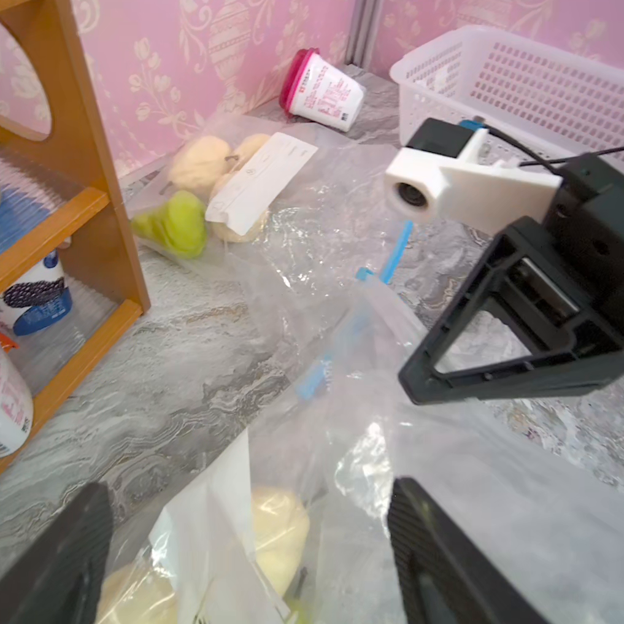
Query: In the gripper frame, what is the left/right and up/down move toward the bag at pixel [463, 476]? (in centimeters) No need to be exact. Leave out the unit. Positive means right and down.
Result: 17, 21
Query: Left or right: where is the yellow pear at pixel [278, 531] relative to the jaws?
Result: right
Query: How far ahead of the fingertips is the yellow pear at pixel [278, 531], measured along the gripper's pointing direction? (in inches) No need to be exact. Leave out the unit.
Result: 4
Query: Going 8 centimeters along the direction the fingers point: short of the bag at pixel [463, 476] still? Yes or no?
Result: Yes.
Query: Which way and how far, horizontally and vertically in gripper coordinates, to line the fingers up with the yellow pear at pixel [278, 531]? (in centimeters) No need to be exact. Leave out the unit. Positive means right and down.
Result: 2, 17
